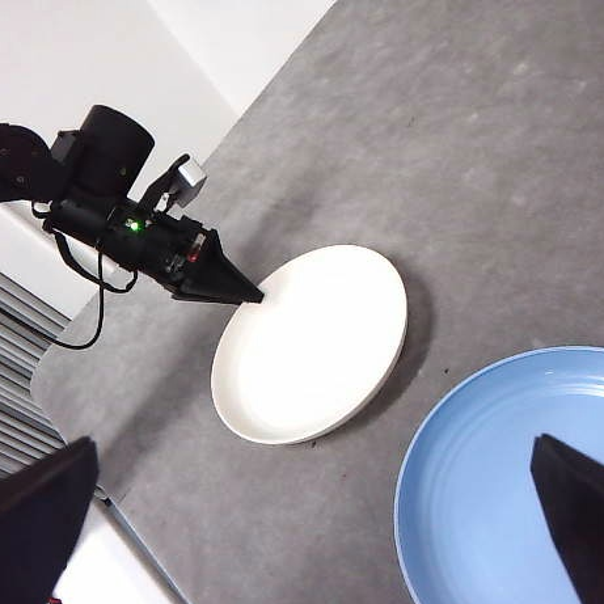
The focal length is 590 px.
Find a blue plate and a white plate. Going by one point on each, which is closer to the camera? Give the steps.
Blue plate: at (480, 562), depth ≈ 35.2 cm
White plate: at (302, 359), depth ≈ 53.0 cm
Depths: 35.2 < 53.0
Closer: blue plate
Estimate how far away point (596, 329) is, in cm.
40.0
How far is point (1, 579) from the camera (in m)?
0.09
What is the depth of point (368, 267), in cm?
52.7
